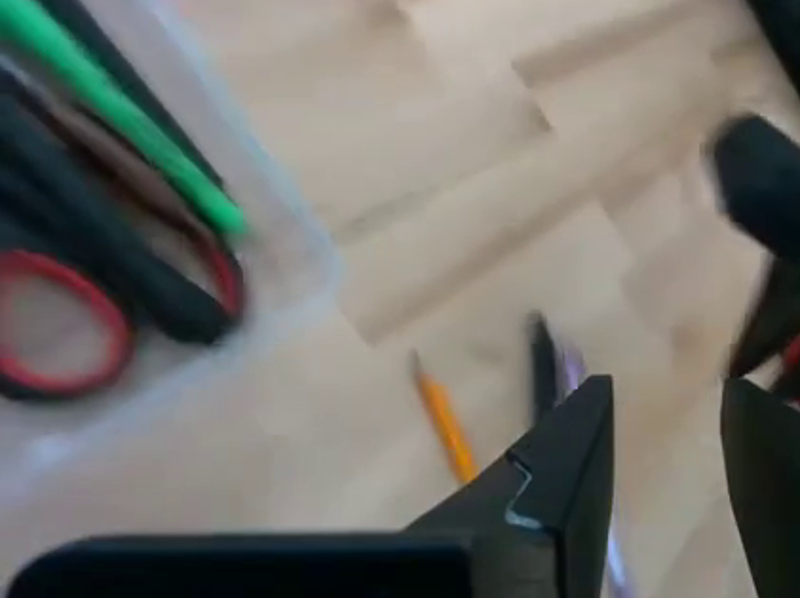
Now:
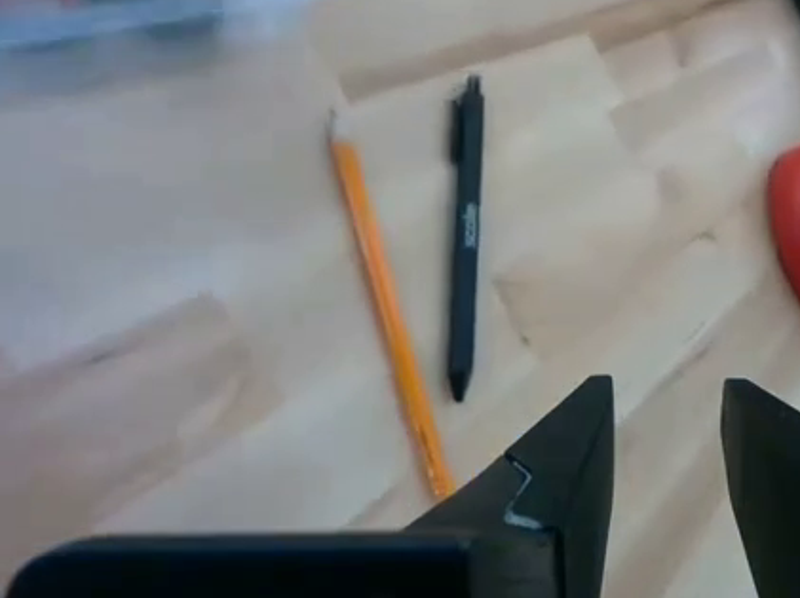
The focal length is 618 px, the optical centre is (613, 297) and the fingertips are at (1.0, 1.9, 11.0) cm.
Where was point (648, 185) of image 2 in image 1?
[662, 345]
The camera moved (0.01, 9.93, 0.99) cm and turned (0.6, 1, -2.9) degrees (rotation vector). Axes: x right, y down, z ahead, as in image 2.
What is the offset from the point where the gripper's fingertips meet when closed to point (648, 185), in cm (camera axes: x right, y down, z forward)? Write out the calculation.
Match in image 1: (662, 345)
Lens distortion: small
Corrected for the turn = (662, 345) rotated by (-0.6, -1, 2.9) degrees = (649, 354)
Disparity in y = 354 - 185 = 169 px
Pixels from centre = 354 - 297 = 57 px
Depth = (focal length * move down - pixels from centre * move ahead) / disparity = (618 * 9.93 - 57 * 0.99) / 169 = (6136.74 - 56.43) / 169 = 6080.31 / 169 = 36.0 cm
Right of the camera = (x - centre x) * depth / focal length = (648 - 613) * 36.0 / 618 = 2.0 cm
Down from the camera = (y - centre y) * depth / focal length = (185 - 297) * 36.0 / 618 = -6.5 cm
Offset = (right, down, depth) - fingertips = (2.0, -6.5, 36.0) - (1.0, 1.9, 11.0) = (1.0, -8.4, 25.0) cm
Between the fingers? no
